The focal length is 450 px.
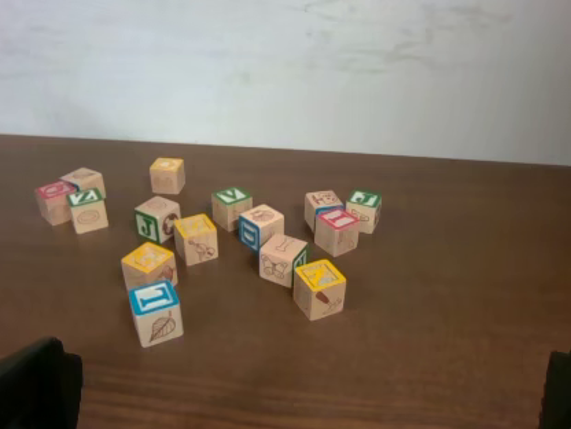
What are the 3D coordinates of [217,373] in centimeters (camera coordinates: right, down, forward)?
(-4.5, 10.5, 29.8)

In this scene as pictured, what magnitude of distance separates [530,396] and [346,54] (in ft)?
1.387

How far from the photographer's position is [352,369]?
0.996 feet

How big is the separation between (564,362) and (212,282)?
0.313 m

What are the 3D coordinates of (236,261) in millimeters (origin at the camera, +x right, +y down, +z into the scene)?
(-43, 42, 401)

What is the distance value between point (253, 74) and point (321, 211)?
24.4 centimetres

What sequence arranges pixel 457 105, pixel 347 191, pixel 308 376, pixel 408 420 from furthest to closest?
pixel 457 105
pixel 347 191
pixel 308 376
pixel 408 420

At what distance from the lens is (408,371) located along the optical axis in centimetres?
30.3

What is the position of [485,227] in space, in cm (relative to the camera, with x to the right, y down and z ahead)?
(21.0, 1.4, 46.5)

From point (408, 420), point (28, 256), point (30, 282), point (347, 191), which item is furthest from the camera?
point (347, 191)

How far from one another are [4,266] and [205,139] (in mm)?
310

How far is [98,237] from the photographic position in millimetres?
427

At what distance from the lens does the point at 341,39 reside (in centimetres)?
54.4

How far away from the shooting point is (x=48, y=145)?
60.8 cm

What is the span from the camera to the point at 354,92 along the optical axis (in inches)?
22.74

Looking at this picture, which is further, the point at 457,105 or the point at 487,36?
the point at 457,105

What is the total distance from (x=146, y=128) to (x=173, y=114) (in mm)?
46

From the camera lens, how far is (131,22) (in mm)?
549

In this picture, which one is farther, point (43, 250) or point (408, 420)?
point (43, 250)

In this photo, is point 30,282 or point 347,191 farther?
point 347,191

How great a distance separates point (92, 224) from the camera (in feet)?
1.427

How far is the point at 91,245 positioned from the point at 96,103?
0.898 ft

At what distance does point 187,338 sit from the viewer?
1.059 ft
